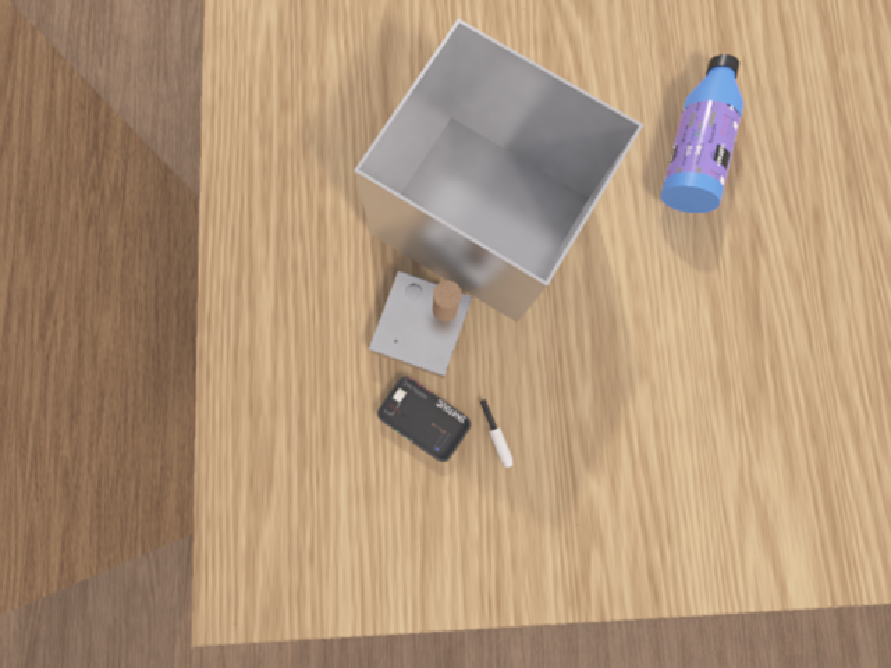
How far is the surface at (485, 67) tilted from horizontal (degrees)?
90 degrees
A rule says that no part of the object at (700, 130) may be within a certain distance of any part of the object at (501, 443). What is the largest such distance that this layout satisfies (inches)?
10.6 inches
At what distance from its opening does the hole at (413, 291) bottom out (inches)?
0.3 inches
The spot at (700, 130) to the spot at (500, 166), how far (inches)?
7.7 inches
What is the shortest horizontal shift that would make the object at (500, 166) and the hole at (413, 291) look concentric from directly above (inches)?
4.3 inches
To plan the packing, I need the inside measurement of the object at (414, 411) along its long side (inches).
3.0 inches
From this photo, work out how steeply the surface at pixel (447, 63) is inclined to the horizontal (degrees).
90 degrees
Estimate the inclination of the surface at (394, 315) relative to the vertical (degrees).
90 degrees
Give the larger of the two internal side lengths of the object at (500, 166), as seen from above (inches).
6.5 inches
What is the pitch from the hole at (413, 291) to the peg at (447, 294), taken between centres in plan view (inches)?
1.3 inches
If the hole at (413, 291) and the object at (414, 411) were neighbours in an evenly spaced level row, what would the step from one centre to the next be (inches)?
4.7 inches
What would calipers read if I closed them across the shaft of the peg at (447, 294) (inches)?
0.9 inches
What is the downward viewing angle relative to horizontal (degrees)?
80 degrees
